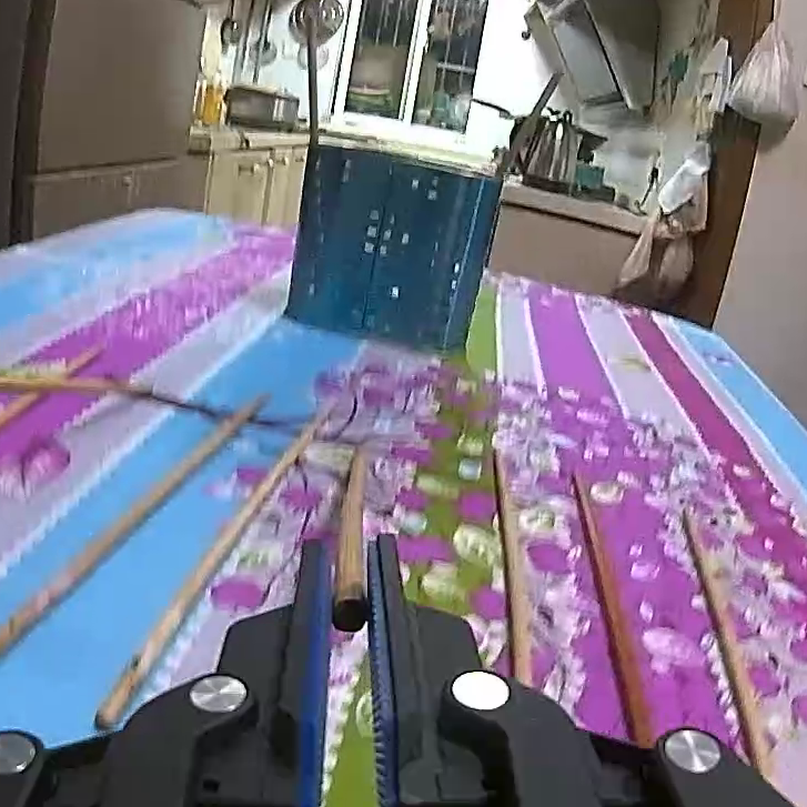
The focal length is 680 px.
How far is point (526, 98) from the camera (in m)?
3.364
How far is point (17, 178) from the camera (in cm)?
95.4
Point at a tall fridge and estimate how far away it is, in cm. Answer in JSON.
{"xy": [46, 88], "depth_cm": 89.4}
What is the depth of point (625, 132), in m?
2.389
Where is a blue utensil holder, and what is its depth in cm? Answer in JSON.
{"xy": [391, 233], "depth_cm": 48.9}
